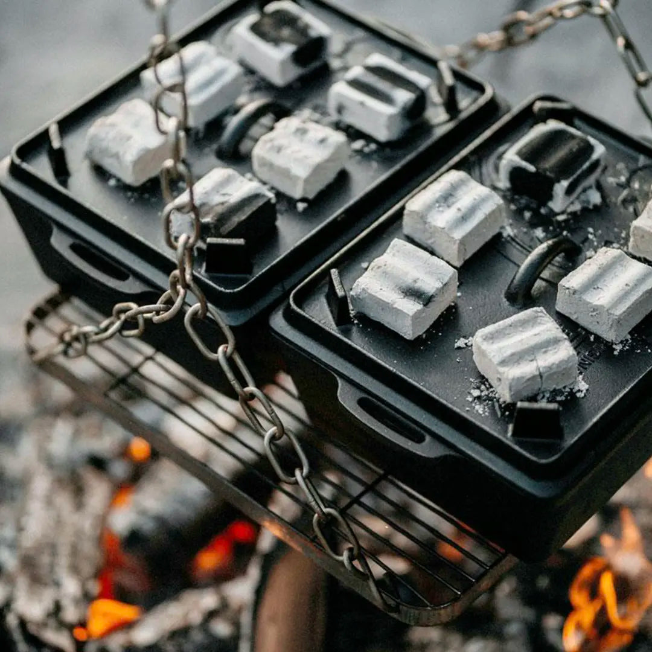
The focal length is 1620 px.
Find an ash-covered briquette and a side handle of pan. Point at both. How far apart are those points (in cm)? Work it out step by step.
Ash-covered briquette: pixel (405, 290), depth ≈ 72.4 cm
Side handle of pan: pixel (388, 422), depth ≈ 73.1 cm
Difference in the image plane ≈ 6.1 cm
Depth difference = 73.1 - 72.4 = 0.7 cm
Total distance = sqrt(difference in the image plane^2 + depth difference^2) = sqrt(6.1^2 + 0.7^2) = 6.1 cm
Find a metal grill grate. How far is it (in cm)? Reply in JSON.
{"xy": [238, 454], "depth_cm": 86.5}
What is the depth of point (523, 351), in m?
0.702
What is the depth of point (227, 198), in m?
0.766
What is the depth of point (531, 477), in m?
0.687
